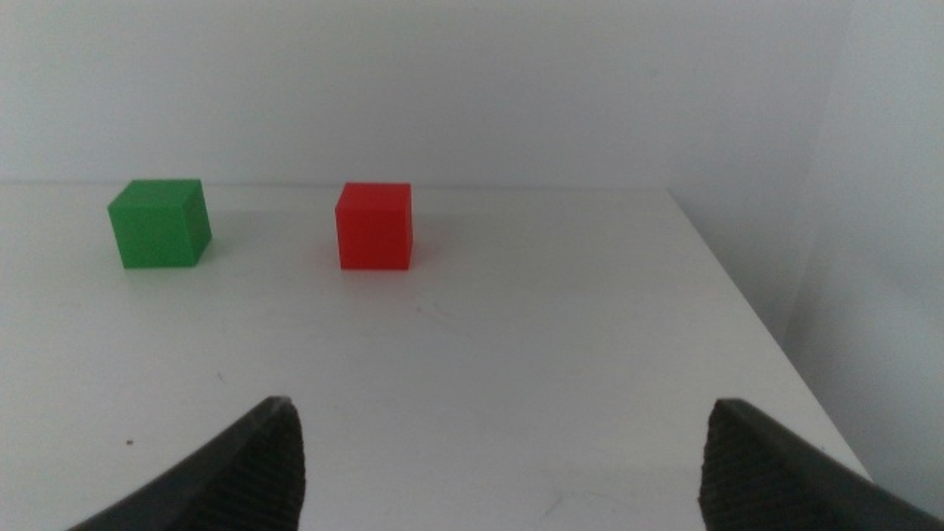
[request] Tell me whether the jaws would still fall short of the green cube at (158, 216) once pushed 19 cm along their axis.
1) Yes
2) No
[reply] 1)
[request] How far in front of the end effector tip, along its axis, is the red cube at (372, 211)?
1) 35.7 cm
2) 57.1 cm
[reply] 1)
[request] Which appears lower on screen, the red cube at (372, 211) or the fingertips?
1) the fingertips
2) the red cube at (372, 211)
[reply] 1)
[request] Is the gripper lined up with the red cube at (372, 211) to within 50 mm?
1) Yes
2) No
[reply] 2)
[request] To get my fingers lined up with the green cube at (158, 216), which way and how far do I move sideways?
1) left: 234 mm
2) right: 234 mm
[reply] 1)
